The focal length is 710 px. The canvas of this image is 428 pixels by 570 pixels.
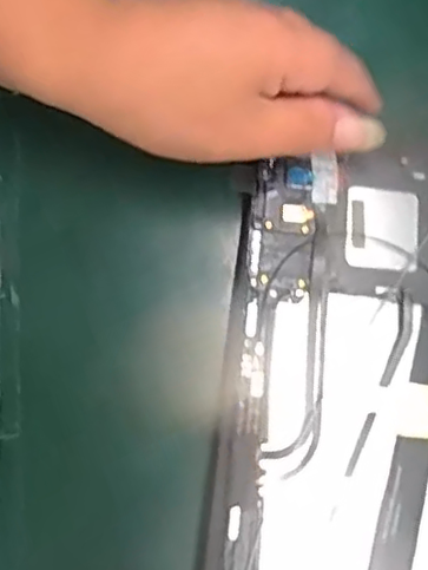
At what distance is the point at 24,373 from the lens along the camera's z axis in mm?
307

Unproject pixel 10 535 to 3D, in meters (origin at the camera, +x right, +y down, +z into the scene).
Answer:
(-0.080, 0.094, 0.302)

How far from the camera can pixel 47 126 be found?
1.075ft

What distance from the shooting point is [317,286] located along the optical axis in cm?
28.6

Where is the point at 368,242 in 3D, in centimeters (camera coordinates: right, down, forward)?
(6.1, -1.8, 29.1)

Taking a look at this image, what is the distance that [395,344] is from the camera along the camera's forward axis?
286mm

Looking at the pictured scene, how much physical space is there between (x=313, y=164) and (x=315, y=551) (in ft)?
0.462

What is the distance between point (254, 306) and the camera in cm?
28.8

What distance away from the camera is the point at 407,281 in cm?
28.9

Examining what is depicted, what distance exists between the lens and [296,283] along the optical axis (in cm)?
28.9

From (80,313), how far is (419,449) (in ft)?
0.464

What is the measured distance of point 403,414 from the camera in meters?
0.284

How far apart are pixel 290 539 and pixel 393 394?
0.206 ft

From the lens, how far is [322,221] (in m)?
0.291

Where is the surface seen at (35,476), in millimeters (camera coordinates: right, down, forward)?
(-71, 73, 303)
